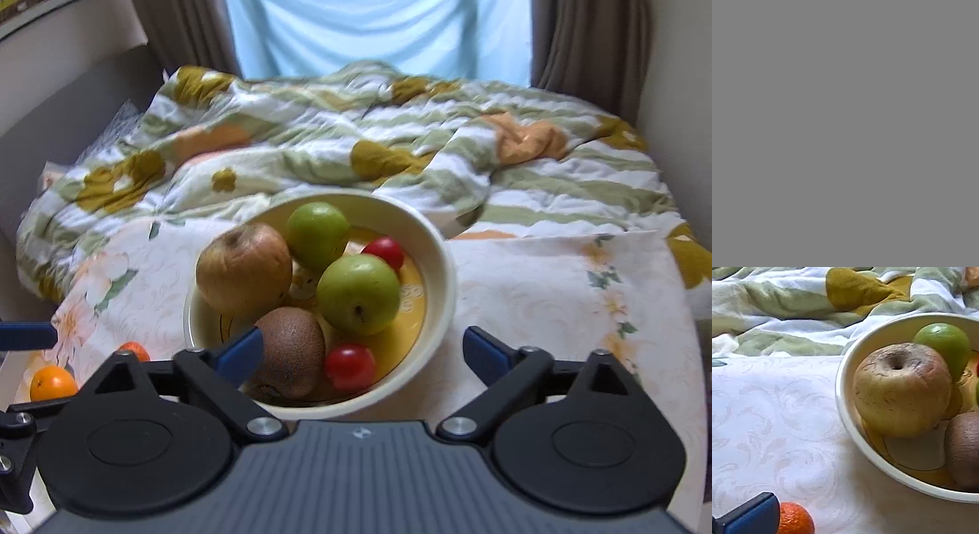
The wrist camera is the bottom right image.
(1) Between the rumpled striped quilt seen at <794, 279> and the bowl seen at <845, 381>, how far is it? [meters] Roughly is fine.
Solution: My estimate is 0.48 m.
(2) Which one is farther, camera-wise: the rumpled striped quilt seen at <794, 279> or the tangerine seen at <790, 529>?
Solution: It's the rumpled striped quilt.
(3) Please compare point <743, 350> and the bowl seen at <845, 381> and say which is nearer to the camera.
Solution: I'd say the bowl seen at <845, 381>.
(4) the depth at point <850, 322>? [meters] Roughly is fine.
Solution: 0.68 m, roughly.
